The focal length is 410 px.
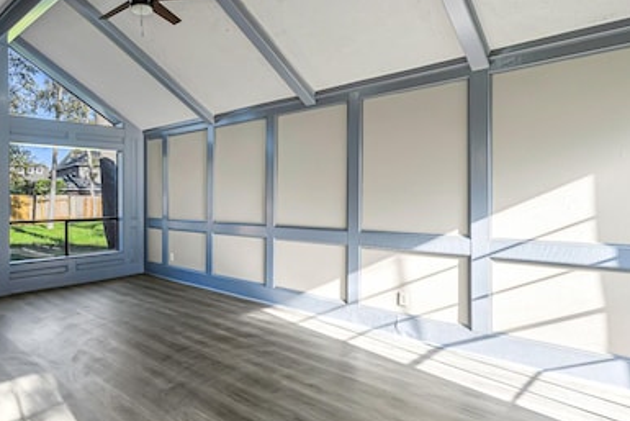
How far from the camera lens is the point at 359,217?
4578 millimetres

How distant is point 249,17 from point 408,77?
1.66m

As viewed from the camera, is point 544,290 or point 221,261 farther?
point 221,261

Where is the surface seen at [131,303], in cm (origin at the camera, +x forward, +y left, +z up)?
(497, 235, -118)

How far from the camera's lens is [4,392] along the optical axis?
8.46 feet

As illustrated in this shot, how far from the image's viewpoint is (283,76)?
4478mm

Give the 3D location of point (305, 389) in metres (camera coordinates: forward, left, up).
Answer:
(3.06, 0.11, -1.27)

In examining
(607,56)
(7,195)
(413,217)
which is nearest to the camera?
(607,56)

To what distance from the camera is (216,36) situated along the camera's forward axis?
169 inches

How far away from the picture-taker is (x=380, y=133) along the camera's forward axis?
4427 mm

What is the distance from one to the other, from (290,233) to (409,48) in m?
2.44

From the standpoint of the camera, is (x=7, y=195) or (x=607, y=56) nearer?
(x=607, y=56)

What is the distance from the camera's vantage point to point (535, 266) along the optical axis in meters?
3.69

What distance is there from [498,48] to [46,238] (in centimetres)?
605

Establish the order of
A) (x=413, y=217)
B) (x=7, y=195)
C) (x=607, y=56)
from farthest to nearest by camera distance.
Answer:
(x=7, y=195), (x=413, y=217), (x=607, y=56)

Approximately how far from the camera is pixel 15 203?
5163 millimetres

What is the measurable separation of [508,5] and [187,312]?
4288 mm

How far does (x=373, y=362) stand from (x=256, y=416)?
1.35 metres

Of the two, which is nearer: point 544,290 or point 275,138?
point 544,290

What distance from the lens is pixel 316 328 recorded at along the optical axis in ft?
14.8

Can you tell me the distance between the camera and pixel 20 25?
4214mm

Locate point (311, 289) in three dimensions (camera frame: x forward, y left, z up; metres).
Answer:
(4.96, 0.09, -0.91)

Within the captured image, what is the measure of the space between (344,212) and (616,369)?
2.49 m
